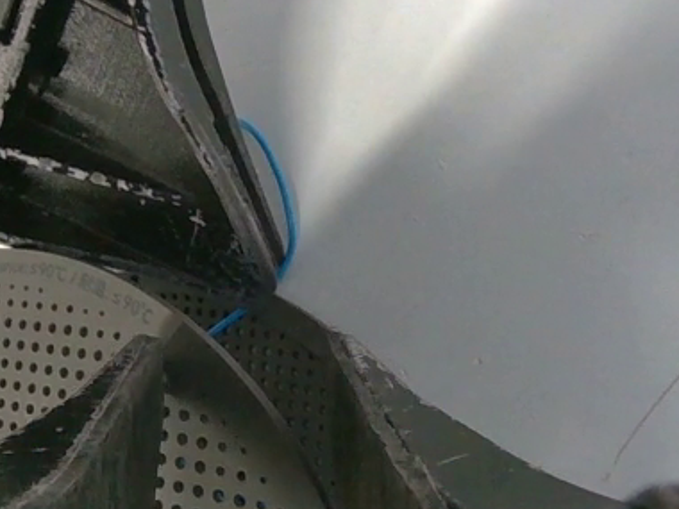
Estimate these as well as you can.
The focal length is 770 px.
What's the straight distance from pixel [258, 15] over to pixel [283, 216]? (Unit: cm) Leave out the unit.
6.2
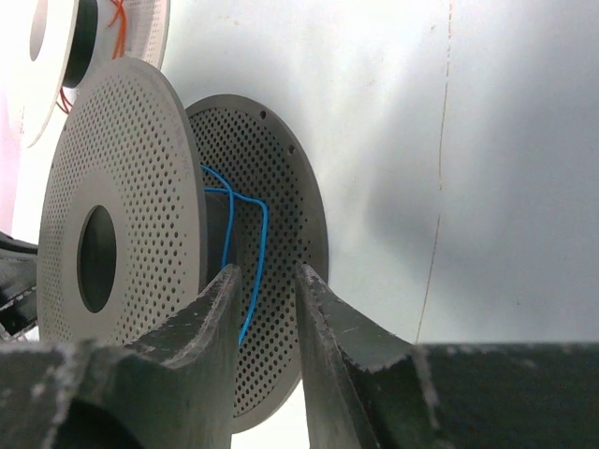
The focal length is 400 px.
What's the straight distance from pixel [87, 251] over to pixel [51, 398]? (Unit: cm) Leave out the unit.
19.5
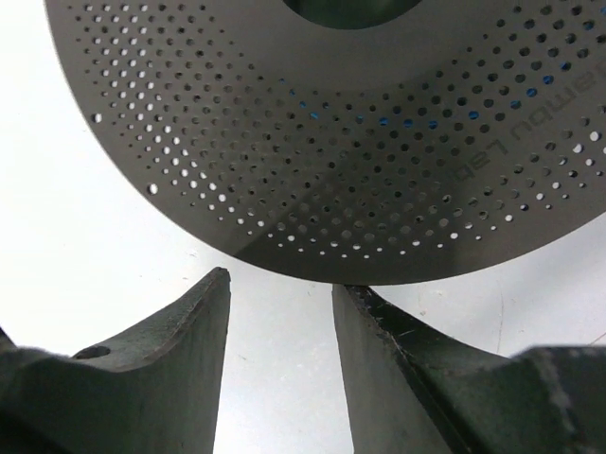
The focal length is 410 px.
What's the straight distance from pixel [577, 37] over to pixel [562, 148]? (Unit: cm) Leave out the unit.
2.6
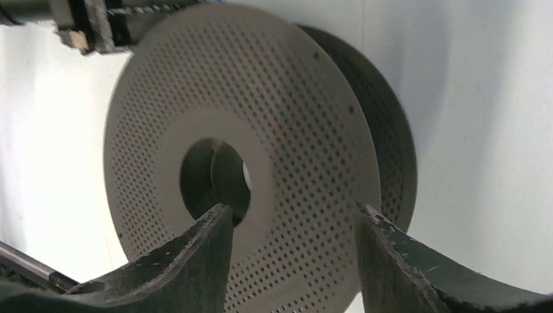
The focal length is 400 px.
What's the straight distance from pixel [35, 99] over to pixel [173, 47]? (Unit: cm) Leave out the unit.
30.9
